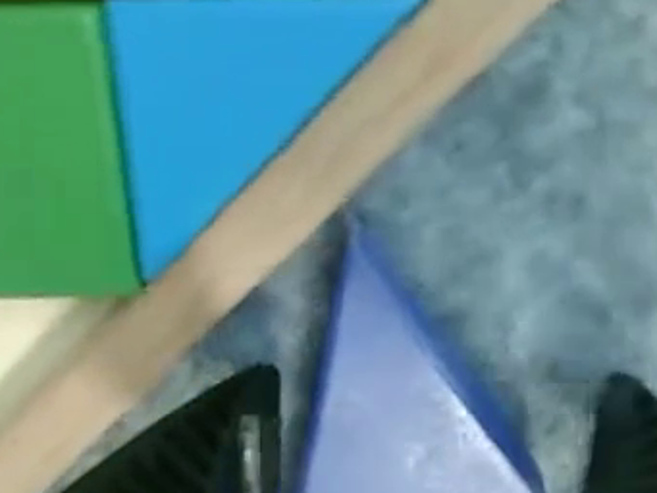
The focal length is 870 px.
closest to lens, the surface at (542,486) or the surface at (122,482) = The surface at (122,482)
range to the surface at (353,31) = 3.7 inches
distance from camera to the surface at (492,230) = 4.5 inches
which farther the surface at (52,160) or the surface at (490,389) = The surface at (490,389)
